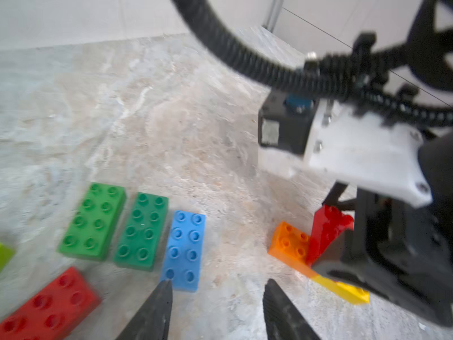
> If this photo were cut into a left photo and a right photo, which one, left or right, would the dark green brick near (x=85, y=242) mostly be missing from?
right
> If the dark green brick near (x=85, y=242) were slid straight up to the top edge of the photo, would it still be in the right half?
no
